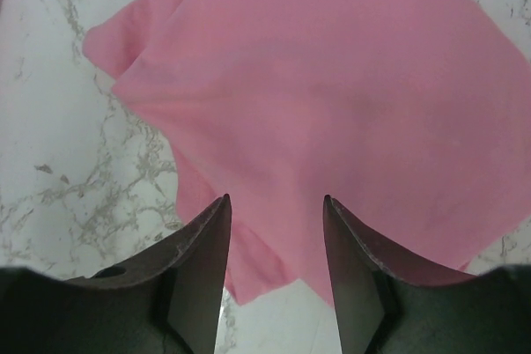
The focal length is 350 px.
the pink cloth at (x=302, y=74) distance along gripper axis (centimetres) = 10.2
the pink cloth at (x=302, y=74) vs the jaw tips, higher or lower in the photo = higher
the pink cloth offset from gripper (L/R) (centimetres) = right by 1.7
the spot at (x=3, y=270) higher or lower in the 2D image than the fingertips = lower
